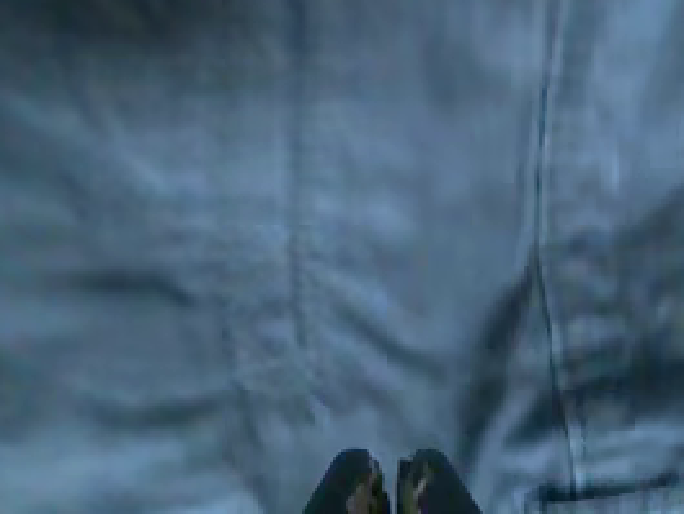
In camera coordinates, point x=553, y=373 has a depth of 9 inches.
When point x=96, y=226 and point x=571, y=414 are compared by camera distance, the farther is point x=571, y=414.
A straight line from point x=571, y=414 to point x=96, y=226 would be 5 inches long.
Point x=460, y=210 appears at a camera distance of 8 inches.
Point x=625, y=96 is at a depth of 8 inches.
